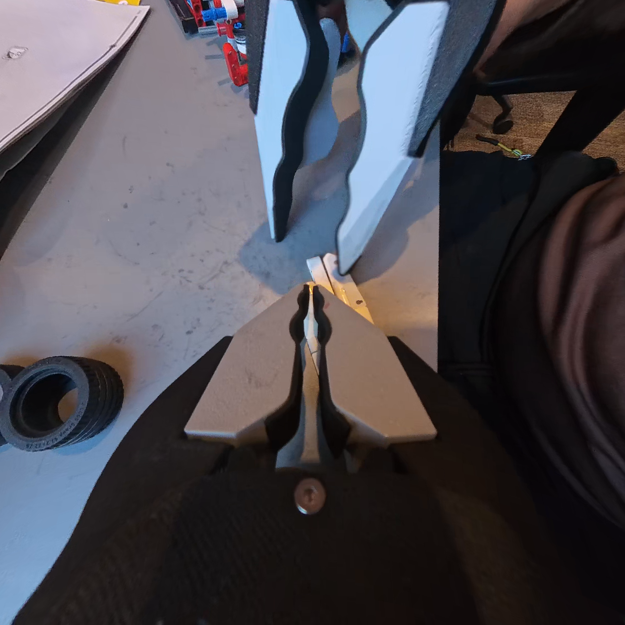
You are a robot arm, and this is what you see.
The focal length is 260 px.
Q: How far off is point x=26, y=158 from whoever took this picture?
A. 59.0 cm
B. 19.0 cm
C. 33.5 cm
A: B
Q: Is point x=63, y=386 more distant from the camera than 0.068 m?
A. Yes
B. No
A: A
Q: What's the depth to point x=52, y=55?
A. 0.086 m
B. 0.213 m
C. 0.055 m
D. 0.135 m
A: B
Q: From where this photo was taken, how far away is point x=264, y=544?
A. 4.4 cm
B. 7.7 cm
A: A
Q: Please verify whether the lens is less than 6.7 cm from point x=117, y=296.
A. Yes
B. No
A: B
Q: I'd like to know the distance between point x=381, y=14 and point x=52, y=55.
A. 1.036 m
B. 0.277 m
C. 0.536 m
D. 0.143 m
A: B
